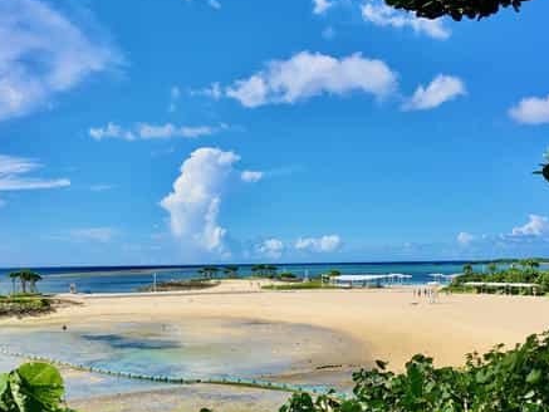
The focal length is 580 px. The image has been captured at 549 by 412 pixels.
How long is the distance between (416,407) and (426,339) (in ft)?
40.9

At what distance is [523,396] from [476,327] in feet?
50.0

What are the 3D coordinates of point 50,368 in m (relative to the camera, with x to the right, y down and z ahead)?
(-0.61, 0.45, 1.53)

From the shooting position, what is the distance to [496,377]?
2.86m

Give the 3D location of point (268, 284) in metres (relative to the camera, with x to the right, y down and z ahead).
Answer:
(-0.61, 7.27, 52.74)

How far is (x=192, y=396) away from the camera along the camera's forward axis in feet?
27.0

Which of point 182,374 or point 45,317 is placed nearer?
point 182,374

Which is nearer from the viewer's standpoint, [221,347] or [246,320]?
[221,347]

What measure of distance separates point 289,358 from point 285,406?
407 inches

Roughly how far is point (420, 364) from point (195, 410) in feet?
15.4

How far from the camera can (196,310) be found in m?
25.7

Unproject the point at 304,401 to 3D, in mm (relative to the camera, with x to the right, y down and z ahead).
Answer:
(135, 883, 2555)

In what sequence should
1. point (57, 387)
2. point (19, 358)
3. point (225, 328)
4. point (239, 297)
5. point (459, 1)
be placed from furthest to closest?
point (239, 297) > point (225, 328) > point (19, 358) > point (459, 1) > point (57, 387)

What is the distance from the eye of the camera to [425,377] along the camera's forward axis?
308 cm

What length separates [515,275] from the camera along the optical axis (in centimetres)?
3987

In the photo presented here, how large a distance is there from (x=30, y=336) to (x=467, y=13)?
17.4 metres

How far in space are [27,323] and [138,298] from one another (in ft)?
47.3

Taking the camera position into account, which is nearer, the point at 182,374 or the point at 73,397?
the point at 73,397

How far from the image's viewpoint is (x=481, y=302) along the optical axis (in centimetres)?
2729

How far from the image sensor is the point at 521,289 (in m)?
34.4

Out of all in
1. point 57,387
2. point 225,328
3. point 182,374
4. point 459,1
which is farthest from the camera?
point 225,328

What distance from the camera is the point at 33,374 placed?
4.98 feet

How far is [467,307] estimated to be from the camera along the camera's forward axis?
2440 centimetres
